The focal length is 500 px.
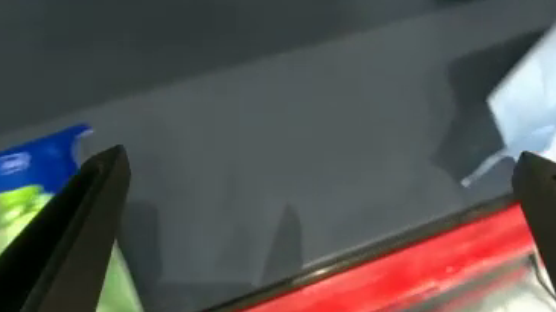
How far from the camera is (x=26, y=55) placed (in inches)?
13.10

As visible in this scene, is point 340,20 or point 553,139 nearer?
point 553,139

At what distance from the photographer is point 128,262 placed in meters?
0.274

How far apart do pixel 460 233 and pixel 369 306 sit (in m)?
0.069

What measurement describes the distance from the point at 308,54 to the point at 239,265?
14.8 cm

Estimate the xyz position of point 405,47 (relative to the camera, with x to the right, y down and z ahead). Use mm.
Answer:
(86, -72, 343)

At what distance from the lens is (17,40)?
338 mm

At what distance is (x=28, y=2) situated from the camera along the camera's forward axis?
0.351 metres

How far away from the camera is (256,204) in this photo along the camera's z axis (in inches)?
11.48

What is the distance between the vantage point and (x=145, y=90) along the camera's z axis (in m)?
0.323

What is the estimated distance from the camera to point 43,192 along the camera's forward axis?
24.3 cm

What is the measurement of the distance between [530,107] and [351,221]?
0.122 m

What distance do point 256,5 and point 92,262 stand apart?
0.928ft

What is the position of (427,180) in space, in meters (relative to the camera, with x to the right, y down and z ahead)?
(0.089, 0.015, 0.302)

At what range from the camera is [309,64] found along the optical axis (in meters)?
0.335

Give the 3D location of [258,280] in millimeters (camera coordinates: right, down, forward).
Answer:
(-11, 68, 272)

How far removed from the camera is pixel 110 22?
34.5 centimetres

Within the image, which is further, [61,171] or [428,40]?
[428,40]

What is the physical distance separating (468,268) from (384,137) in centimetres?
9.3

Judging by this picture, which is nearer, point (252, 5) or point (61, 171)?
point (61, 171)

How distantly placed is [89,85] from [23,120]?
44 mm
